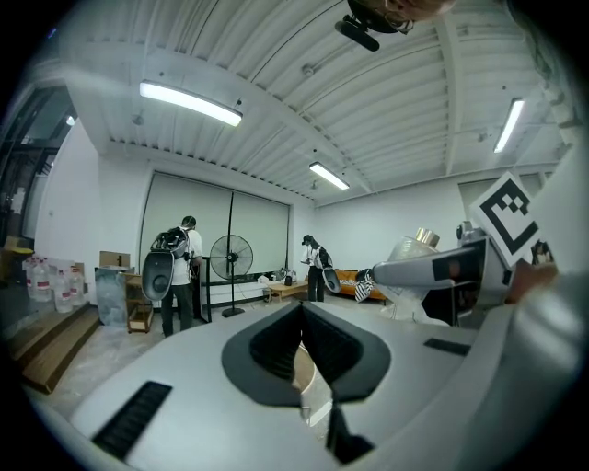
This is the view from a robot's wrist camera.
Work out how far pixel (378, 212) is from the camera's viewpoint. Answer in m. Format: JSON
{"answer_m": 3.22}
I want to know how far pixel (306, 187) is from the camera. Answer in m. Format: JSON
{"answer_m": 3.64}
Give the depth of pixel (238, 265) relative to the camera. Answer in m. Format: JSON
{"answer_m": 2.33}
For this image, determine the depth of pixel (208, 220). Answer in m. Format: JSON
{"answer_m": 2.57}
